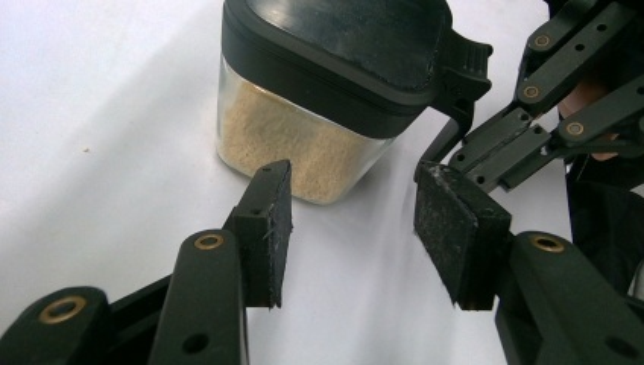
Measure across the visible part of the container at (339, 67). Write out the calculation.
Physical size ≈ 9.8 cm
Opposite edges: (219, 101), (471, 101)
Size in pixels = 471 - 219 = 252 px
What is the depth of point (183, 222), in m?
0.150
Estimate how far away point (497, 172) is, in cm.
12.4
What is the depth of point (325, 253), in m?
0.164
